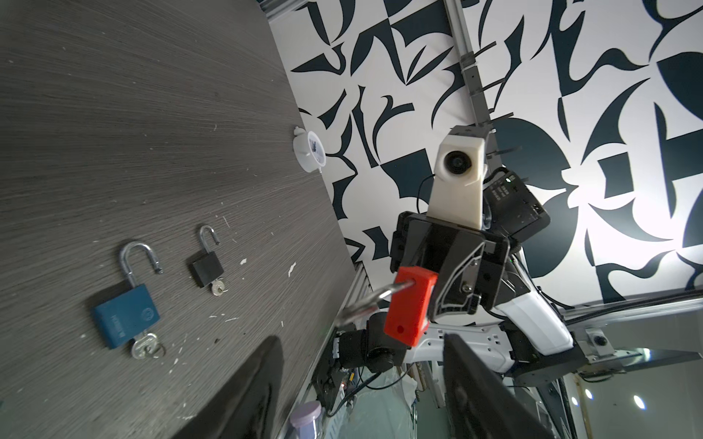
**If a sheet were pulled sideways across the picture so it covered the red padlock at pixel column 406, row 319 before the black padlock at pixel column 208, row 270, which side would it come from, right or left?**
Right.

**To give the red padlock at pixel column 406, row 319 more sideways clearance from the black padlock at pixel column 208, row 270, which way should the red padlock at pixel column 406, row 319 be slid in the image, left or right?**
Right.

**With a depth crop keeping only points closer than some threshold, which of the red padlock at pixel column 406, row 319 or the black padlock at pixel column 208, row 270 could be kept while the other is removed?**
The red padlock.

